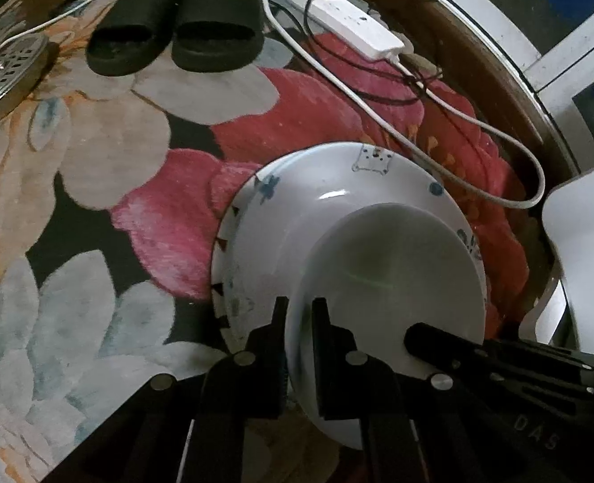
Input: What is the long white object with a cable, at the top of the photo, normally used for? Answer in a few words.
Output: Supplying power to electrical devices
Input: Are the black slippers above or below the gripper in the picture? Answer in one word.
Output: Above
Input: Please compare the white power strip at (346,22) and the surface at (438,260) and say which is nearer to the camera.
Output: surface at (438,260)
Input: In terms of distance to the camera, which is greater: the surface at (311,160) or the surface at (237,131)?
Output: surface at (237,131)
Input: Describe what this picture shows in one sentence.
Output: A black gripper holds a white dish over a larger decorated white dish on a floral-patterned surface, with black slippers and a white power strip nearby.
